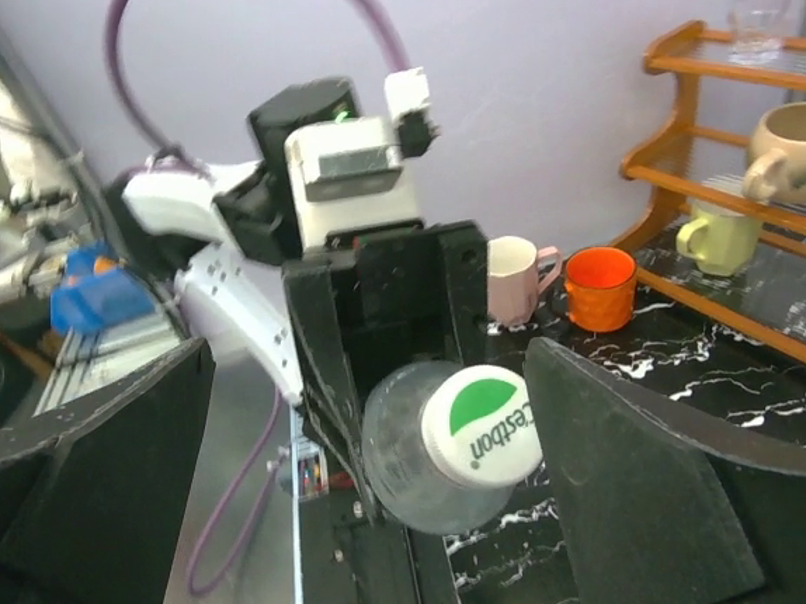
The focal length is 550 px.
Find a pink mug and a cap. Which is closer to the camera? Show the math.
Pink mug: at (516, 287), depth ≈ 73.4 cm
Cap: at (479, 431), depth ≈ 14.4 cm
Compare the depths: 14.4 < 73.4
Answer: cap
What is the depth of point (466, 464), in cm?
14.2
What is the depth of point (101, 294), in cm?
102.2
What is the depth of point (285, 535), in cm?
64.4
